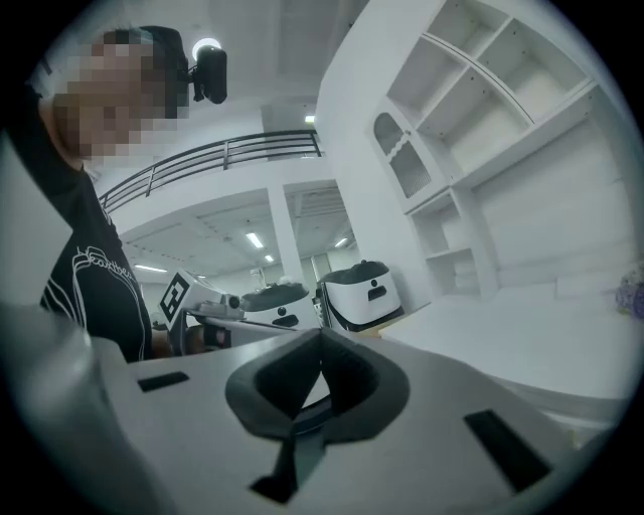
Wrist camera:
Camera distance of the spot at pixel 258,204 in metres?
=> approx. 2.57 meters
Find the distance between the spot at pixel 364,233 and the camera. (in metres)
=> approx. 1.69 meters
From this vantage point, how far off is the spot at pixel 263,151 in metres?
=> approx. 2.17 meters
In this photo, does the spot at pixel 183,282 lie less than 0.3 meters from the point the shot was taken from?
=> yes
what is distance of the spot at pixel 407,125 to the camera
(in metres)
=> approx. 0.54 meters
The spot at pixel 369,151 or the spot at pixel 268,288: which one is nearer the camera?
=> the spot at pixel 268,288
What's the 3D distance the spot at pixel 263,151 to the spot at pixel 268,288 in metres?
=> approx. 2.42 meters
